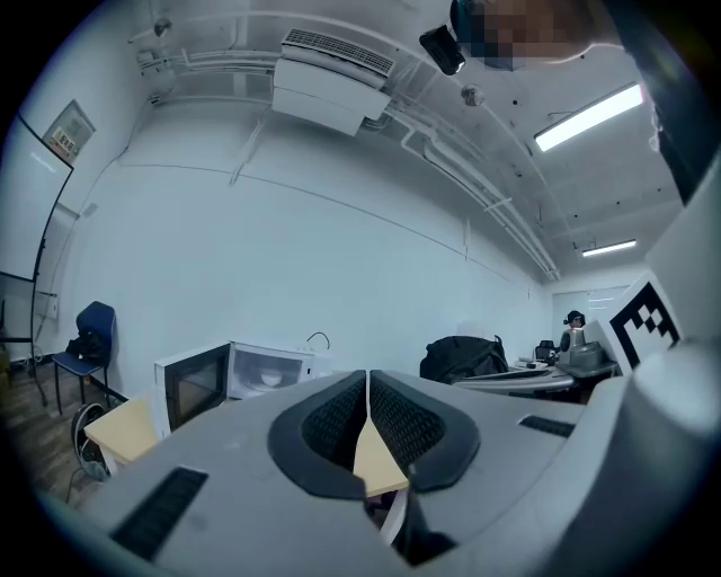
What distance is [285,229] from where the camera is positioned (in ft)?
3.786

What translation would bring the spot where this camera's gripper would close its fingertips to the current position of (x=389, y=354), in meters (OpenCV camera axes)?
(0.209, 0.523, 1.262)

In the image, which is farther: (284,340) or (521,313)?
(521,313)

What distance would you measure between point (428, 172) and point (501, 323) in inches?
96.57

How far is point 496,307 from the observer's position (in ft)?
7.040

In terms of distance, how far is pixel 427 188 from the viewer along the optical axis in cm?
181.9

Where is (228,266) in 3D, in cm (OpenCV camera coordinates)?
(-91.3, -13.4, 96.7)

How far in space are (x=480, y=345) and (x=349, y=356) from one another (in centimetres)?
88.9

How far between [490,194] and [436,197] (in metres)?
0.647

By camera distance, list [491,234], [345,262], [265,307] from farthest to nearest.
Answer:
[491,234] > [345,262] > [265,307]

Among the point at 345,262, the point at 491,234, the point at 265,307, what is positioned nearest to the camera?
the point at 265,307

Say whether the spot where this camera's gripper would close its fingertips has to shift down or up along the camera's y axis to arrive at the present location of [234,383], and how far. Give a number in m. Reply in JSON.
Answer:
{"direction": "down", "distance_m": 0.321}

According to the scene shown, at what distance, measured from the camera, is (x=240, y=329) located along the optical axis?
957 millimetres

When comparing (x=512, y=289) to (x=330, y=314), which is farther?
(x=512, y=289)

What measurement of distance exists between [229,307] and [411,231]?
5.471 feet

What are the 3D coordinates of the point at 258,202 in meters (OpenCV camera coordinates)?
(-0.791, -0.635, 1.087)

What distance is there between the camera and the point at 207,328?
0.866 m

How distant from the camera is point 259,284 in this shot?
104.4 cm

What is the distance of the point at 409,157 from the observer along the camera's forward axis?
179.0cm

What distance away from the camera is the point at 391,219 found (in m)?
1.539

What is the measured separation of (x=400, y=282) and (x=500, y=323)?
2004mm

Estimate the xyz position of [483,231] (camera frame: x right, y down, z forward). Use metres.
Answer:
(1.870, -0.854, 2.259)

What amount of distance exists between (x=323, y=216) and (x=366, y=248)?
17.06 inches

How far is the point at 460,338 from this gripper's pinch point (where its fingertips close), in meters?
0.993

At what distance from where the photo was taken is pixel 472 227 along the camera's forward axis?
6.971ft

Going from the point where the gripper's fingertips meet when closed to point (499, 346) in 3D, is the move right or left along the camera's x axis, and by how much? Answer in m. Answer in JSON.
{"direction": "right", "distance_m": 0.684}

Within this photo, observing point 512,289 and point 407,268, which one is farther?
point 512,289
